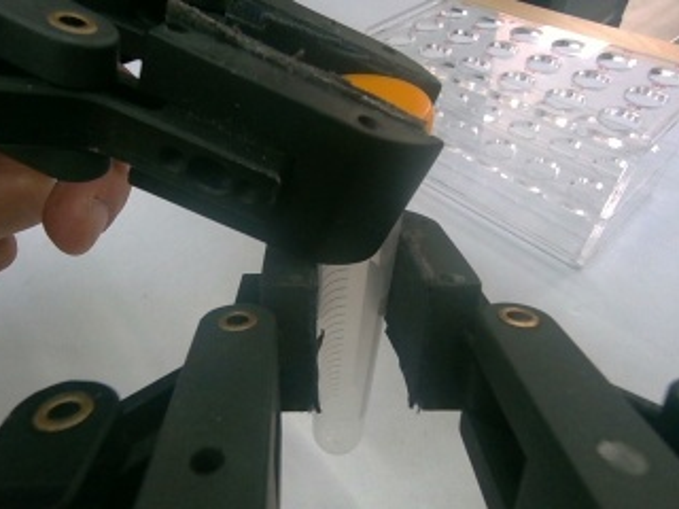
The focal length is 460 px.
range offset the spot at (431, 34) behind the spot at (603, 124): 60mm
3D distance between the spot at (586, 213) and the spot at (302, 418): 159mm
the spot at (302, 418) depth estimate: 185mm
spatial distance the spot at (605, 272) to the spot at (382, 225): 189mm
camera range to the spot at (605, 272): 231mm
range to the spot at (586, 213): 218mm
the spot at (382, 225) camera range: 87mm
